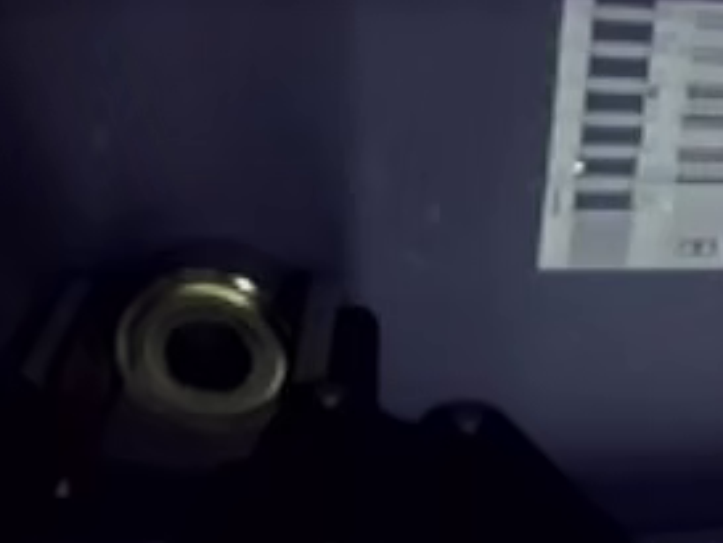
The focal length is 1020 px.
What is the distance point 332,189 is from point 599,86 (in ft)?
0.157

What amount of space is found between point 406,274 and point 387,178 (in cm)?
1.9

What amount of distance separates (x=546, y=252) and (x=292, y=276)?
1.76 inches

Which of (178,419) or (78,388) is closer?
(78,388)

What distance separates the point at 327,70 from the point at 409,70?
13mm

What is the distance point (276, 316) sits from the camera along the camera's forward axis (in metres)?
0.173

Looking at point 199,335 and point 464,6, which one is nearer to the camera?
point 464,6

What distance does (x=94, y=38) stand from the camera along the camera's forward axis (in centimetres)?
15.8

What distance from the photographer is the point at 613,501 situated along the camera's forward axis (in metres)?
0.198

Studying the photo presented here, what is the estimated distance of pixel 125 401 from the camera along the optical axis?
0.628 feet

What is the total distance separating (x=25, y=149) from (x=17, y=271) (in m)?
0.025

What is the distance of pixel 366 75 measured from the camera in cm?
16.1

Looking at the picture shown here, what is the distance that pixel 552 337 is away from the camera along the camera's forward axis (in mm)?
186

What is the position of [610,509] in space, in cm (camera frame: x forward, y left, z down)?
(19.6, -5.0, 4.8)

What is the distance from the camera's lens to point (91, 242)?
17.7cm

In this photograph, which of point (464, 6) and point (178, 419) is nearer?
point (464, 6)

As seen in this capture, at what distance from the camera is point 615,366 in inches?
7.46

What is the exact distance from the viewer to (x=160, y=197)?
17.3 cm

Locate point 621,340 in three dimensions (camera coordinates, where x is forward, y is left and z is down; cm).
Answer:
(18.6, -4.8, 1.3)

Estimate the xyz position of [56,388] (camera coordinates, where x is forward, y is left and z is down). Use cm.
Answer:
(14.3, 4.4, 1.7)

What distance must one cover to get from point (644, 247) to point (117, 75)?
0.096 metres
